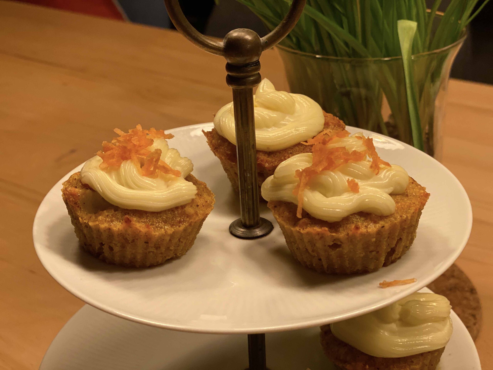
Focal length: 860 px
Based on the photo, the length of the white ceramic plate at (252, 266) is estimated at 7.1 inches.
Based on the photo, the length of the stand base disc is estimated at 0.8 inches.
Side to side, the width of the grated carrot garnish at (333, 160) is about 1.5 inches.
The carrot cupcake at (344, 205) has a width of 2.7 inches.
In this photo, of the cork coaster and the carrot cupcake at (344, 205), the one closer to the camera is the carrot cupcake.
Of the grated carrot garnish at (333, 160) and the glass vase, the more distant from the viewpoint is the glass vase.
